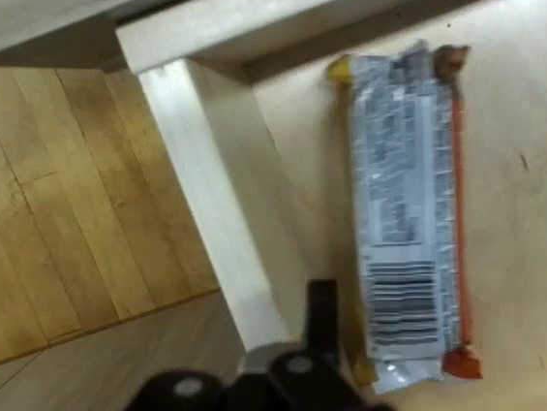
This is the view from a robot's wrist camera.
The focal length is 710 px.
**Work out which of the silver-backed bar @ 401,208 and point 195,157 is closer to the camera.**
point 195,157

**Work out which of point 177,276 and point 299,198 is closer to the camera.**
point 299,198

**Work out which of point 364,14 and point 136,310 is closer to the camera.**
point 364,14

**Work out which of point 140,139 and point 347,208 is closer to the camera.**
point 347,208

